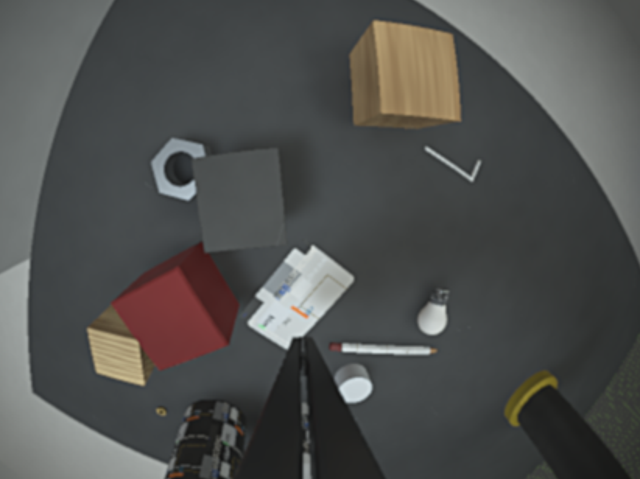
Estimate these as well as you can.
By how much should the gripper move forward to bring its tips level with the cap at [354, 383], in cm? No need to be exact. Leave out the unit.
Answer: 4
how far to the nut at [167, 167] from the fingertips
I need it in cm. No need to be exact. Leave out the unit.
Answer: 15
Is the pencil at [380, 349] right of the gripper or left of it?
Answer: right
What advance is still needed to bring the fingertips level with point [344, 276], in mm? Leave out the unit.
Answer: 59
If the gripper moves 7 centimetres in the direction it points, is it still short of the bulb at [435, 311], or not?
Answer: No
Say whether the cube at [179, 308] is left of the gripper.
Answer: Yes
